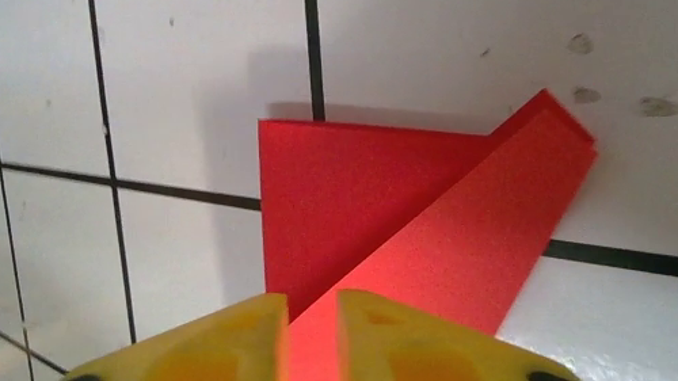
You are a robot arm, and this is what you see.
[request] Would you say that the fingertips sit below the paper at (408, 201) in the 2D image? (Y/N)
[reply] Y
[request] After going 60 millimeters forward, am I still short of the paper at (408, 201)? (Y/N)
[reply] N
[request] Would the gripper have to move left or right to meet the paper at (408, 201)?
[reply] right
